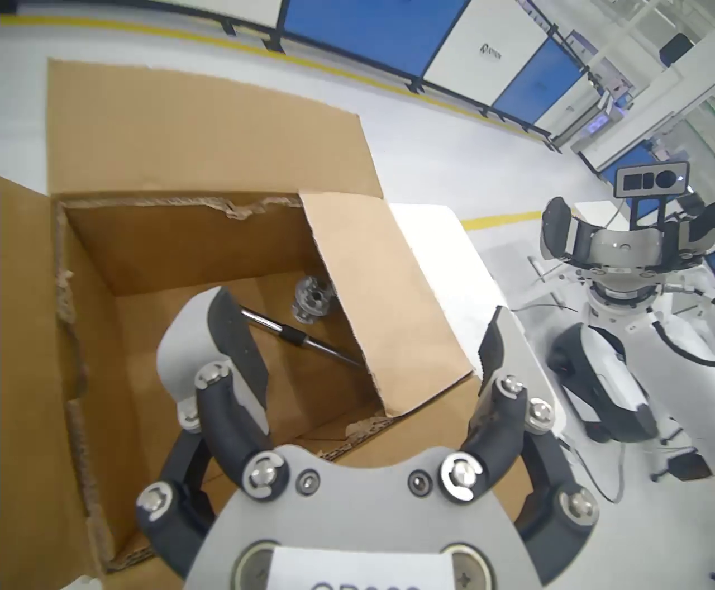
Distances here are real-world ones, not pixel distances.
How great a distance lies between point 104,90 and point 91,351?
0.205 meters

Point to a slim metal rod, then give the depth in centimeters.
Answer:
[292, 336], 34.6 centimeters

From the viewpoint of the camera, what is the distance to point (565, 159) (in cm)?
462.8

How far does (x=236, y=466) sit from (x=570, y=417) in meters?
2.170

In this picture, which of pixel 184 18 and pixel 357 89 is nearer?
pixel 184 18

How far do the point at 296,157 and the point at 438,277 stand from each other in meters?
0.404

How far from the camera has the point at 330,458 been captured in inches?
7.07

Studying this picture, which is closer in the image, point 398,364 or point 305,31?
point 398,364

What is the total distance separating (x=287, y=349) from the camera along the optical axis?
1.163 ft

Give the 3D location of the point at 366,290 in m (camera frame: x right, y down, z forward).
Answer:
(0.003, -0.005, 0.258)

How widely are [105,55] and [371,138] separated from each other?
148.9cm

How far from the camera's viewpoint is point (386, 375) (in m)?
0.225

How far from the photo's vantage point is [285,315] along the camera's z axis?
1.229 ft

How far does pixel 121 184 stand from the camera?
0.188m

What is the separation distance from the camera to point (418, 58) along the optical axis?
2.337m

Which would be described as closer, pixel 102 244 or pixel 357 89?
pixel 102 244

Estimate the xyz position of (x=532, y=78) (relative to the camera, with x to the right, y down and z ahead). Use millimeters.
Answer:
(2102, -2711, 3116)

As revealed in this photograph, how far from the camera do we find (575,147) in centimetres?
516.0

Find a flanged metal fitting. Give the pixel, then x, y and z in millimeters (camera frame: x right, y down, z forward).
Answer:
(310, 297), at (-68, 3, 342)
